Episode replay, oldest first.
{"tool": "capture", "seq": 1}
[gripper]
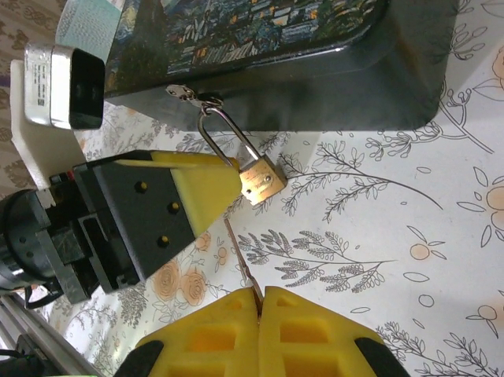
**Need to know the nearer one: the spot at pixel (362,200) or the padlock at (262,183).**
the spot at pixel (362,200)

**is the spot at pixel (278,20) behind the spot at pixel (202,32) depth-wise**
no

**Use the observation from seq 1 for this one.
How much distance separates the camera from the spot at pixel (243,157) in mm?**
248 millimeters

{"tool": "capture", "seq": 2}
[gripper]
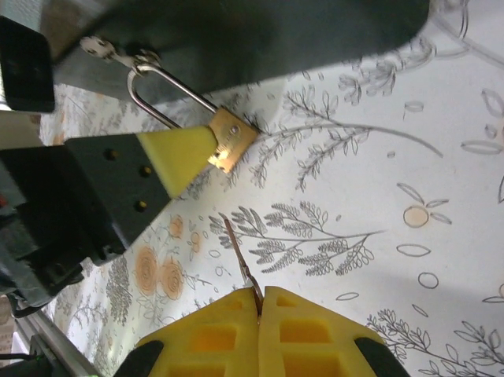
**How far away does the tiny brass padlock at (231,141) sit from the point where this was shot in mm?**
170 millimeters

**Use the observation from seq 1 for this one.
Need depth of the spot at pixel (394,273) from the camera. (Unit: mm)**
156 millimeters

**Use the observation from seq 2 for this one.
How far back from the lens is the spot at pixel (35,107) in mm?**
160 millimeters

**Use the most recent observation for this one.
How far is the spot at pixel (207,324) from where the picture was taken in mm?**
71 millimeters

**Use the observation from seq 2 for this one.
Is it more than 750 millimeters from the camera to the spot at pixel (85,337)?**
no

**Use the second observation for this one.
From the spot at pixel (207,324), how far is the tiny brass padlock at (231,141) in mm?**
115 millimeters

